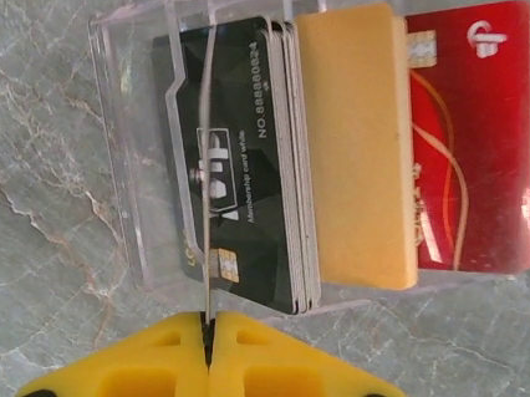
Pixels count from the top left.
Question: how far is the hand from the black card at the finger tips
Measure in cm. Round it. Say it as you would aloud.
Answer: six centimetres

